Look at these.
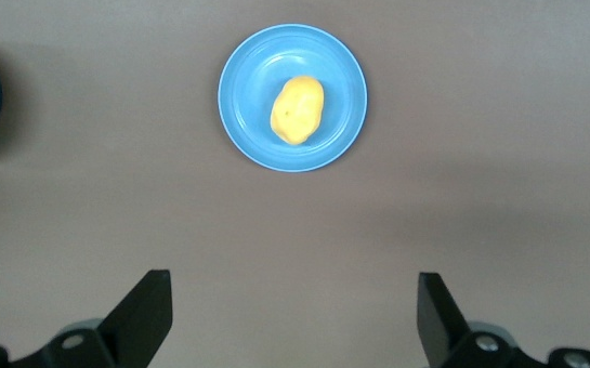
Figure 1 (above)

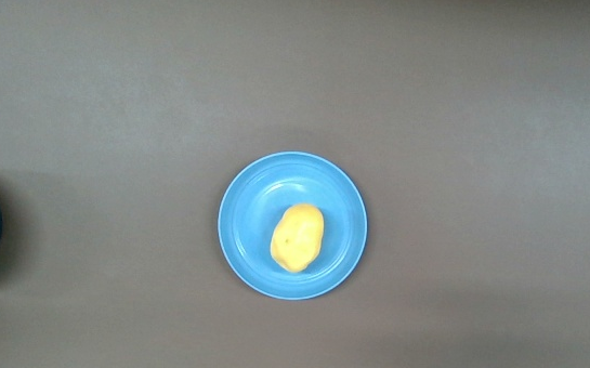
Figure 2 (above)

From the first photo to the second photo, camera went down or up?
Up.
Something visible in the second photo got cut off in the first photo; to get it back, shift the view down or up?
Up.
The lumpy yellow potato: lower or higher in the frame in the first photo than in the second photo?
Higher.
